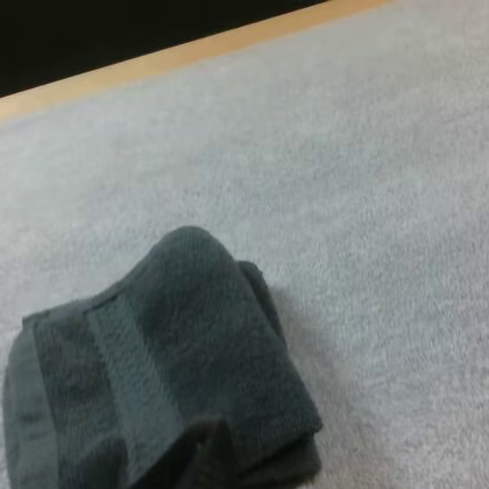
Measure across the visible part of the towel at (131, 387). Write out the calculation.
Physical span ≈ 13.7 cm
Edge pixels: (4, 418), (286, 350)
Span in the image = sqrt((286 - 4)^2 + (418 - 350)^2) = 290 px
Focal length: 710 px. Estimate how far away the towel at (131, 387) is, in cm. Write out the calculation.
Depth = focal length * physical span / span in the image = 710 * 13.7 / 290 = 33.5 cm
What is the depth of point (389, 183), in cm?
43.4
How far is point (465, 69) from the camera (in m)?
0.506
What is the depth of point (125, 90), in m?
0.559
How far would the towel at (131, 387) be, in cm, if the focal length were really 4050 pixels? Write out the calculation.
Depth = focal length * physical span / span in the image = 4050 * 13.7 / 290 = 191.3 cm
